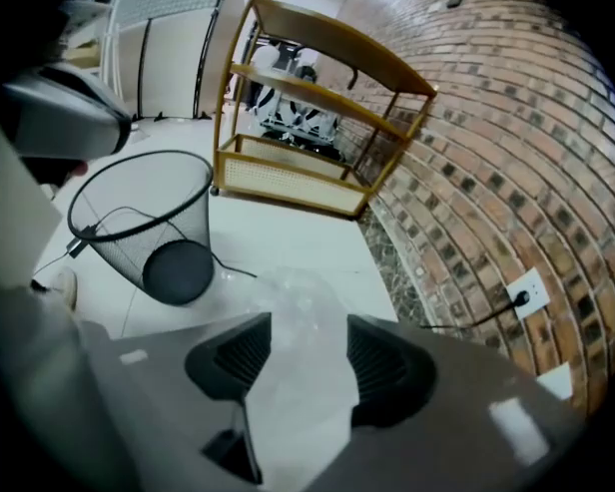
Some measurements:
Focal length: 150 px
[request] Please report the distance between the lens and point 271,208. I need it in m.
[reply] Around 0.601m.
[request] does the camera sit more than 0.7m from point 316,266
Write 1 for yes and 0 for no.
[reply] 0
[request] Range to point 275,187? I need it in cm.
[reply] Around 54.5cm.
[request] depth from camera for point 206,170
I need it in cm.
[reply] Around 20.6cm.
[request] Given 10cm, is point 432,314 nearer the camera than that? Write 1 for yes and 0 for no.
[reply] 0
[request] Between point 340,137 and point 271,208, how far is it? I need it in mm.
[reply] Around 953mm.
